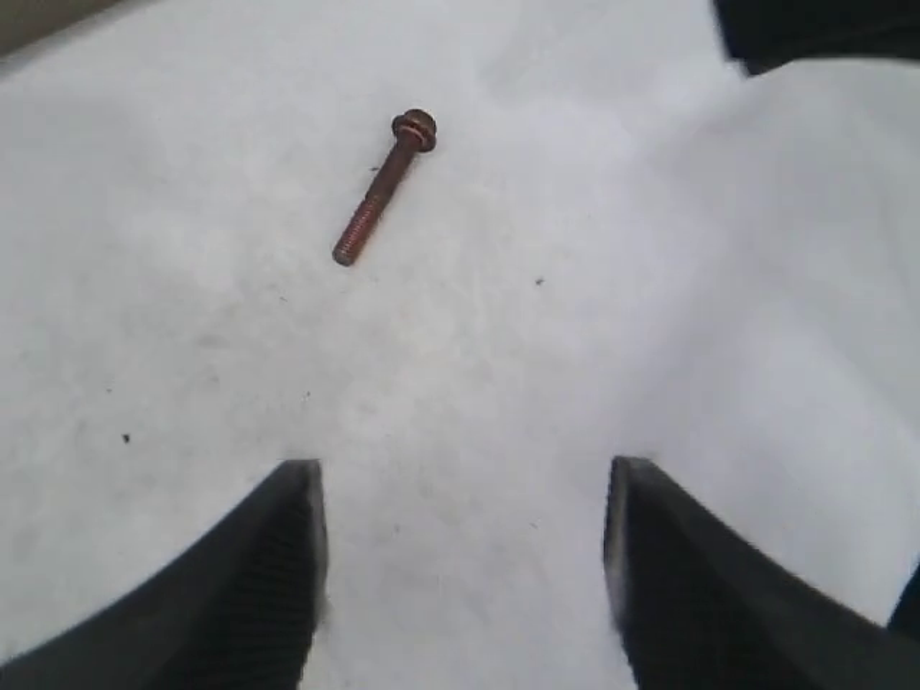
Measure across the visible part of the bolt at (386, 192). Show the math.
Actual size ≈ 8.0 cm
Edge pixels: (354, 262), (424, 111)
Size in the image = √((424 − 354)² + (262 − 111)²) = 166 px
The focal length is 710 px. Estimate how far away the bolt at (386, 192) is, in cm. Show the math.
Distance from the camera = focal length × actual size / size in the image = 710 × 8.0 / 166 = 34.2 cm
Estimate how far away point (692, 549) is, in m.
0.09
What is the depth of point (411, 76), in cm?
37.1
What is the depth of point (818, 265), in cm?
44.2
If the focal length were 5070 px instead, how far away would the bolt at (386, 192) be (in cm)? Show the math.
Distance from the camera = focal length × actual size / size in the image = 5070 × 8.0 / 166 = 244.3 cm
